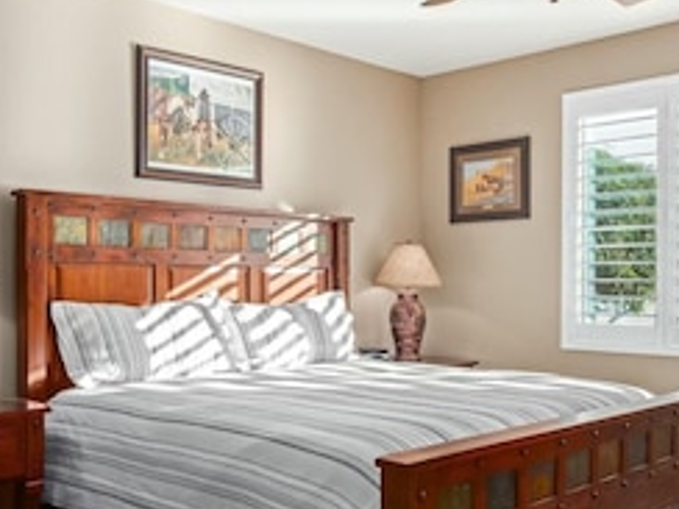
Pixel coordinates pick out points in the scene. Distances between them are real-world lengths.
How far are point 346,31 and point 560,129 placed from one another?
1417 millimetres

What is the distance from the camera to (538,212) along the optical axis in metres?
5.40

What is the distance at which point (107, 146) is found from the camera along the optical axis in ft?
14.1

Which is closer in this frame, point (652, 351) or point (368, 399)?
point (368, 399)

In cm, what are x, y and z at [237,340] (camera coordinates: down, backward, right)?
(43, -427, -50)

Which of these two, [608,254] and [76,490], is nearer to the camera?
[76,490]

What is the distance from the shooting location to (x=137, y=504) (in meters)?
3.03

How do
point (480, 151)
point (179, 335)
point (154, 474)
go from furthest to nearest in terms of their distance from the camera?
point (480, 151), point (179, 335), point (154, 474)

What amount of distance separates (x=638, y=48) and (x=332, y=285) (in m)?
2.20

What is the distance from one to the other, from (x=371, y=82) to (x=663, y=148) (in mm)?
1896

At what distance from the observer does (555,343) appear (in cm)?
528

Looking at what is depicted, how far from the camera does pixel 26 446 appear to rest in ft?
10.9

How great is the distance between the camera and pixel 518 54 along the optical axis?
546 centimetres

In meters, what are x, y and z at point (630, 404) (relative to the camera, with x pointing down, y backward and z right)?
(0.55, -3.20, 1.07)

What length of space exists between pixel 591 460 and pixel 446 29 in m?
2.82

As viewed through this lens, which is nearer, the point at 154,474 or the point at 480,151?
the point at 154,474

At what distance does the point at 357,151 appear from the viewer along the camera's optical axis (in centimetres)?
561

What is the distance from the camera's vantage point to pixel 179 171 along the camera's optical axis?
4580 millimetres

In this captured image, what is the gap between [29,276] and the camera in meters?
3.87

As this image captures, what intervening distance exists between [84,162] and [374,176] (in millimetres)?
2102

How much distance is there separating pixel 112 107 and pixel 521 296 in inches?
107

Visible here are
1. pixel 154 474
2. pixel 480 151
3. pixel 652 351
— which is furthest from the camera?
pixel 480 151

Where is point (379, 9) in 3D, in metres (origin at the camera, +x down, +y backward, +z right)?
(-1.27, -4.59, 0.21)
